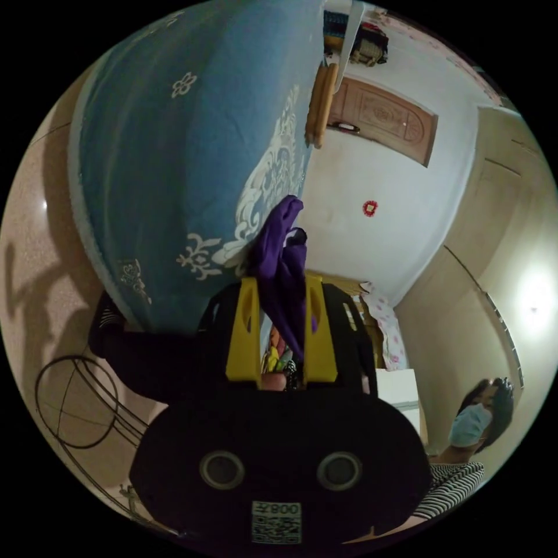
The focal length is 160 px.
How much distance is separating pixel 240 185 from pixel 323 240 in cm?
363.8

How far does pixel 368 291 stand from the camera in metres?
3.83

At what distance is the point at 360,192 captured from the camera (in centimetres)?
267.5

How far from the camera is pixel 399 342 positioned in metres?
2.72

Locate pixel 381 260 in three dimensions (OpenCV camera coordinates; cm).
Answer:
(244.6, -58.3, 350.8)

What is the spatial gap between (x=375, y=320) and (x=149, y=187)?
12.678ft

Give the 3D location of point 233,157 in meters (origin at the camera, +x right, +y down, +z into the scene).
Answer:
(-0.049, -0.131, 0.135)

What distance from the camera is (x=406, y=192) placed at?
2.37 m

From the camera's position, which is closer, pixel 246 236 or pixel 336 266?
pixel 246 236

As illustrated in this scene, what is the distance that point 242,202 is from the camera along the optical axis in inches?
7.00

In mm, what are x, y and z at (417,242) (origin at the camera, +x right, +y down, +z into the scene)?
(3178, -975, 2933)

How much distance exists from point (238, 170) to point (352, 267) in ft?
13.56

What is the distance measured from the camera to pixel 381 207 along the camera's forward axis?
107.69 inches

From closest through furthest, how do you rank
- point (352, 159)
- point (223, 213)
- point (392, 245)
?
1. point (223, 213)
2. point (352, 159)
3. point (392, 245)

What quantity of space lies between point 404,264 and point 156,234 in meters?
4.61

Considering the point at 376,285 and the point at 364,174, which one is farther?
the point at 376,285

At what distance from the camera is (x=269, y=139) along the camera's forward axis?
16.9 centimetres

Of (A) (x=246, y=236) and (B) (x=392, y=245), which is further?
(B) (x=392, y=245)

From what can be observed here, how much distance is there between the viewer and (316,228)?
133.26 inches

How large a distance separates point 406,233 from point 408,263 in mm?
833

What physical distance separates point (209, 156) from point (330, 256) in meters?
3.91

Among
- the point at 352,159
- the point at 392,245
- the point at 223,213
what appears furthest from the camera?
the point at 392,245

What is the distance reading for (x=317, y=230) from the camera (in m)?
3.42
